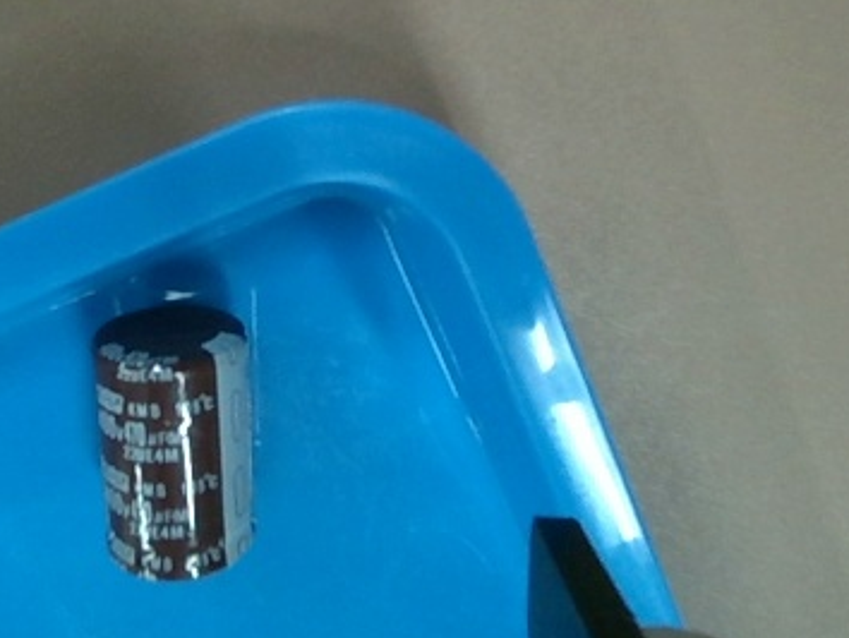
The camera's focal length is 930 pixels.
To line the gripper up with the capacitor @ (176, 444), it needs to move 0.015 metres to the left.
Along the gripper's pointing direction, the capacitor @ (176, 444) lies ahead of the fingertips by 0.006 metres.
